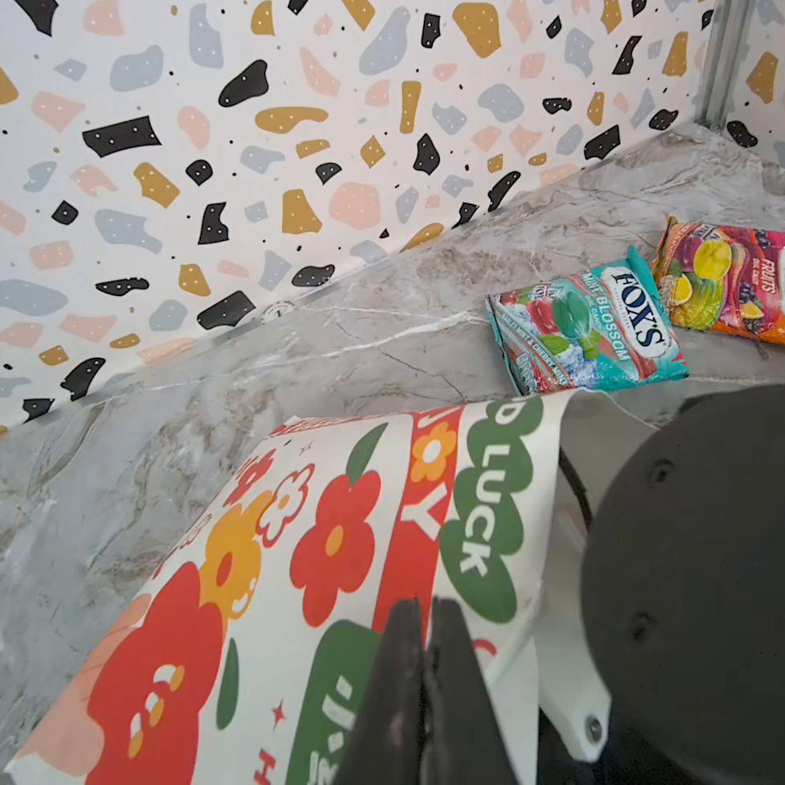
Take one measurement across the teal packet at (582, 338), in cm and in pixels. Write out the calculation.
Real size ≈ 14.4 cm
Edge pixels: (507, 365), (665, 309)
Size in the image = √((665 − 507)² + (365 − 309)²) = 168 px
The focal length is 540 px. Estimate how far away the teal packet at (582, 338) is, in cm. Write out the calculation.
Depth = focal length × real size / size in the image = 540 × 14.4 / 168 = 46.3 cm
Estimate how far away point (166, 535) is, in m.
0.427
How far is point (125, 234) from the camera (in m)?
0.494
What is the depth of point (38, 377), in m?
0.531
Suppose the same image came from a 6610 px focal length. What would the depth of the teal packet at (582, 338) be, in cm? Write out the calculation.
Depth = focal length × real size / size in the image = 6610 × 14.4 / 168 = 566.6 cm
